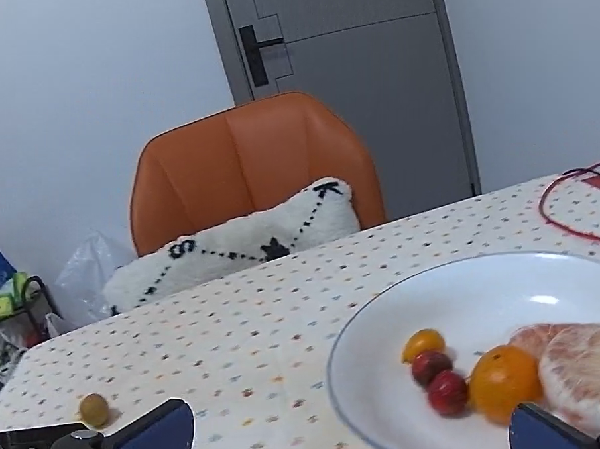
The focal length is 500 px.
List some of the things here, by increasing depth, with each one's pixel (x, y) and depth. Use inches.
- orange fruit: [504, 377]; 9.7 in
- red fruit: [447, 392]; 10.6 in
- red fruit: [427, 365]; 11.4 in
- orange fruit: [421, 341]; 12.3 in
- small yellow fruit: [93, 409]; 13.7 in
- white pillow: [323, 212]; 35.0 in
- orange leather chair: [202, 174]; 36.6 in

